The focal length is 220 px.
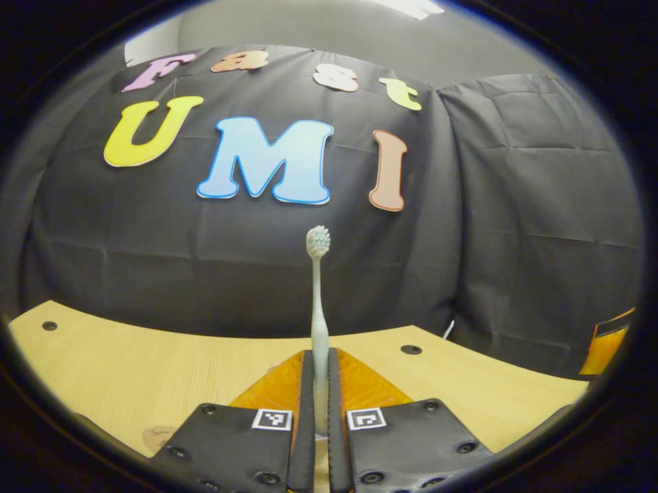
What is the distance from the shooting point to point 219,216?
585mm

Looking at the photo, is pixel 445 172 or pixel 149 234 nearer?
pixel 149 234

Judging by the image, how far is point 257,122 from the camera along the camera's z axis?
61.9cm

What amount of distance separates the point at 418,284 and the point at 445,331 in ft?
1.194

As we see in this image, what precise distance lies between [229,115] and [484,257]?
46.26 inches

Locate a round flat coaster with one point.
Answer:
[157,435]

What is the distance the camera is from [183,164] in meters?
0.539

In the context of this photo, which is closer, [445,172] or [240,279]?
[240,279]

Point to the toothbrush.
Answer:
(317, 294)

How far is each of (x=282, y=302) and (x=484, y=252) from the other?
83.6 cm

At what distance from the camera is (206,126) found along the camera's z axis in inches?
21.99

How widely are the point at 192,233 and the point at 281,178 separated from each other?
33.5cm

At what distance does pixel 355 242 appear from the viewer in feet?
2.402

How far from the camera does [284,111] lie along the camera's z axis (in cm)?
65.1

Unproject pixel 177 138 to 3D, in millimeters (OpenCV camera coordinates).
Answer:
(-506, -425, 523)

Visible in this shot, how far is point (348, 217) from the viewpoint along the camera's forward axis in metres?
0.723

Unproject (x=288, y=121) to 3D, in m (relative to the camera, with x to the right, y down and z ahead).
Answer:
(-0.140, -0.510, 0.657)

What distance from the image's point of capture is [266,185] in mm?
637
